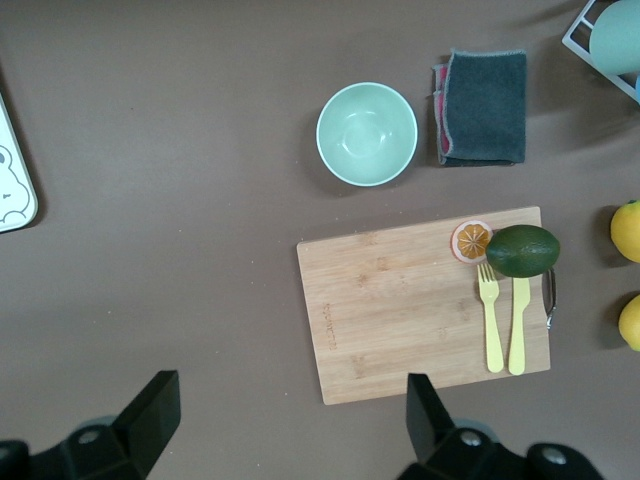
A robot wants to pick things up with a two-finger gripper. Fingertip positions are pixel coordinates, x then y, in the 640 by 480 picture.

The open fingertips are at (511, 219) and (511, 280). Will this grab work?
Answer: Yes

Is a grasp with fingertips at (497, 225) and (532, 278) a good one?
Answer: Yes

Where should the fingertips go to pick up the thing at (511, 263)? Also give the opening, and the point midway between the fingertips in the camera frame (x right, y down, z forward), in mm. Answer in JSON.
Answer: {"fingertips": [[504, 283], [532, 217]], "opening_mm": 90, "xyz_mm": [248, 11, 488]}

